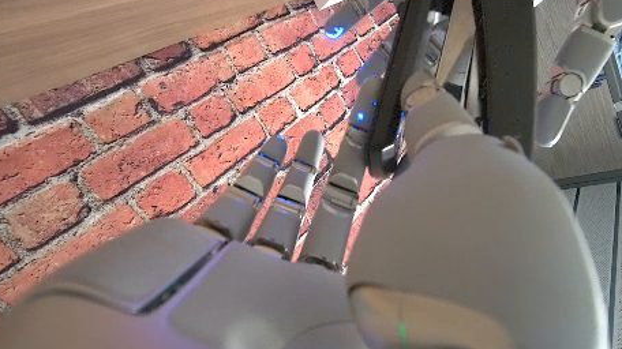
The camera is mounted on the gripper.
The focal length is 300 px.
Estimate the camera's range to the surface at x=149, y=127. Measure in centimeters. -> It's roughly 57.2 centimeters from the lens.
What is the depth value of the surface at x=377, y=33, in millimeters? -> The surface at x=377, y=33 sits about 972 millimeters away.
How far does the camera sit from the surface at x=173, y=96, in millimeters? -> The surface at x=173, y=96 sits about 604 millimeters away.
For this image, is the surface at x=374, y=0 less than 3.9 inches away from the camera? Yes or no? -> No
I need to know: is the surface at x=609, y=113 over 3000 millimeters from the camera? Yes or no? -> No
